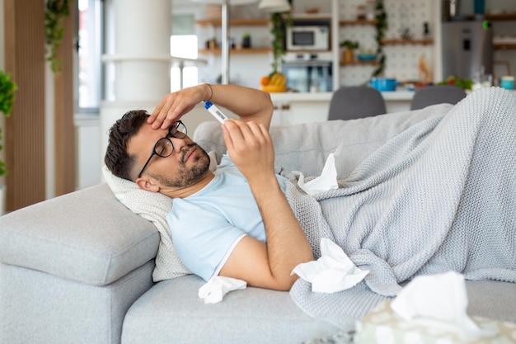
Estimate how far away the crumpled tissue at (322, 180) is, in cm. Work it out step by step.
Endpoints: (329, 153), (329, 190)
Actual size ≈ 11.1 cm
Size in the image = 190 - 153 = 37 px
Focal length ≈ 610 px
Distance from the camera = focal length · actual size / size in the image = 610 · 11.1 / 37 = 183.0 cm
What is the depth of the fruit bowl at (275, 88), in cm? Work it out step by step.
Endpoints: (261, 88), (287, 88)
Actual size ≈ 25.3 cm
Size in the image = 287 - 261 = 26 px
Distance from the camera = focal length · actual size / size in the image = 610 · 25.3 / 26 = 593.6 cm
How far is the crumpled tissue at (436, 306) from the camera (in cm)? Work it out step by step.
Endpoints: (390, 306), (495, 333)
Actual size ≈ 16.9 cm
Size in the image = √((495 - 390)² + (333 - 306)²) = 108 px
Distance from the camera = focal length · actual size / size in the image = 610 · 16.9 / 108 = 95.5 cm
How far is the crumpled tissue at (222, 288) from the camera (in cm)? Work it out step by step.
Endpoints: (204, 302), (244, 281)
Actual size ≈ 10.6 cm
Size in the image = √((244 - 204)² + (302 - 281)²) = 45 px
Distance from the camera = focal length · actual size / size in the image = 610 · 10.6 / 45 = 143.7 cm
